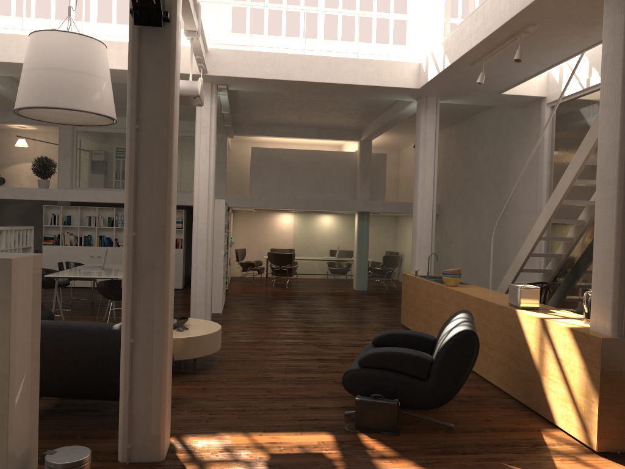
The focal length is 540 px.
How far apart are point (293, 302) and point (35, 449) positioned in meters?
11.0

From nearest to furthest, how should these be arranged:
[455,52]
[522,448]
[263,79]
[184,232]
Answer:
1. [522,448]
2. [455,52]
3. [263,79]
4. [184,232]

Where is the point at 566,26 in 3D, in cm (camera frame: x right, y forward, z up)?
(346, 738, 283)

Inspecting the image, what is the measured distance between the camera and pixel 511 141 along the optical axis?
41.9 ft

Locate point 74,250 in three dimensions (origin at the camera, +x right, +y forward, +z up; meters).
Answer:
(-7.26, 16.48, -0.49)

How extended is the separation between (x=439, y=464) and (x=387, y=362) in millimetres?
1266

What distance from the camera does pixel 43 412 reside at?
6.05 m

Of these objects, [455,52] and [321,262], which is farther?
[321,262]

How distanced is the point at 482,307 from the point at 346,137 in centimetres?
1084

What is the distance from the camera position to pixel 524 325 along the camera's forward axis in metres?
6.82

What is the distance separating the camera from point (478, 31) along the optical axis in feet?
26.6

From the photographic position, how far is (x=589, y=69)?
9850 mm

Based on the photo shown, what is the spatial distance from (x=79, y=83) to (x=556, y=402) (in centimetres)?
728

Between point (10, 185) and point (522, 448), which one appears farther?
point (10, 185)

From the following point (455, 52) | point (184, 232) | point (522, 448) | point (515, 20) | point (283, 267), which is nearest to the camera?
point (522, 448)

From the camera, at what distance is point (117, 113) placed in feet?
53.4

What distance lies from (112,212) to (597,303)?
48.0 feet

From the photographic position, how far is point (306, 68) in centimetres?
1058

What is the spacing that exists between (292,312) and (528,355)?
7379mm

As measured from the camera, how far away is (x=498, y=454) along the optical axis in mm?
5324

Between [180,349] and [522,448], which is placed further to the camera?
[180,349]

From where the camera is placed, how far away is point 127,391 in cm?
485

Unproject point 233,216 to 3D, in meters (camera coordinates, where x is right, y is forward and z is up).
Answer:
(-3.13, 21.42, 0.71)
